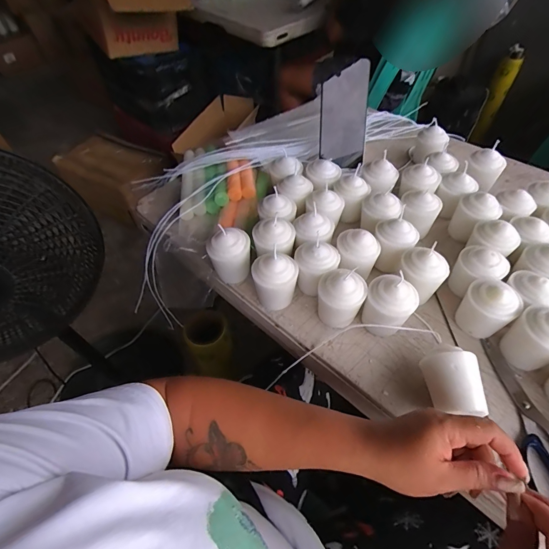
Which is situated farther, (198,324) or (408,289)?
(198,324)

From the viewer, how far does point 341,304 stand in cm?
38.4

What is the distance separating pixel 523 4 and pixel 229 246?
2.040 m

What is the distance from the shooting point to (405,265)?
0.425 m

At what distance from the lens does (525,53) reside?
65.04 inches

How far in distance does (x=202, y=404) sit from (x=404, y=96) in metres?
1.389

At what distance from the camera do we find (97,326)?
1305 millimetres

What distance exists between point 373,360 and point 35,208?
1.880ft

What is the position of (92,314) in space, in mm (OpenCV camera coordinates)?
(-729, 162, 1336)

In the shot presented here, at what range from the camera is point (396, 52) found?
116.8cm

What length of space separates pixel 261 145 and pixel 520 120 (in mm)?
1952

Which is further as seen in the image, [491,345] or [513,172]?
[513,172]

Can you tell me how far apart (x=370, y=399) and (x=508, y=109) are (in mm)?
2153

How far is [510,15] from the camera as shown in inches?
62.23

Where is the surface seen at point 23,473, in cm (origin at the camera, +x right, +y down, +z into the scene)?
(-14.7, 11.7, 19.6)

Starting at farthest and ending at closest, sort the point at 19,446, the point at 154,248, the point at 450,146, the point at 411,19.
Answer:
1. the point at 411,19
2. the point at 450,146
3. the point at 154,248
4. the point at 19,446

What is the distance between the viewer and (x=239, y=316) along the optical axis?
1.402m

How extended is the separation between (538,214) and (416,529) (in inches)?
18.32

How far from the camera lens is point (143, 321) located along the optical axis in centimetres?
129.9

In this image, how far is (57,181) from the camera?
0.591 metres

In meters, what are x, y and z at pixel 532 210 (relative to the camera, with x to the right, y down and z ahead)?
(0.382, -0.094, 0.493)

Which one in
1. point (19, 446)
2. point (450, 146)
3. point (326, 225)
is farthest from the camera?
point (450, 146)

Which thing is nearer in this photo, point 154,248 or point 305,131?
point 154,248
